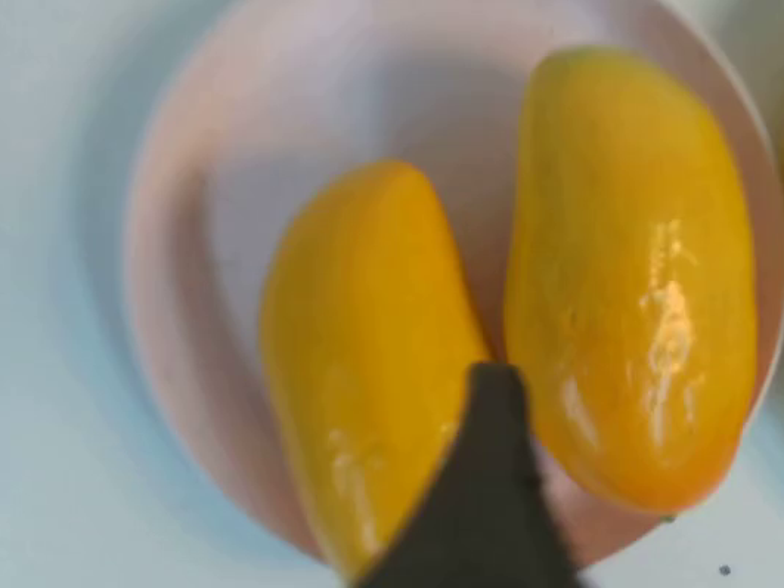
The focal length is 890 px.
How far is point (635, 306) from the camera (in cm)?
20.7
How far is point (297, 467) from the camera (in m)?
0.235
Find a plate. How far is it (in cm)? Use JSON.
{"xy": [392, 45], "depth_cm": 26.1}
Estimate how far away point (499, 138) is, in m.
0.267
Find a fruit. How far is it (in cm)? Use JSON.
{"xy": [631, 315], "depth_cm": 20.7}
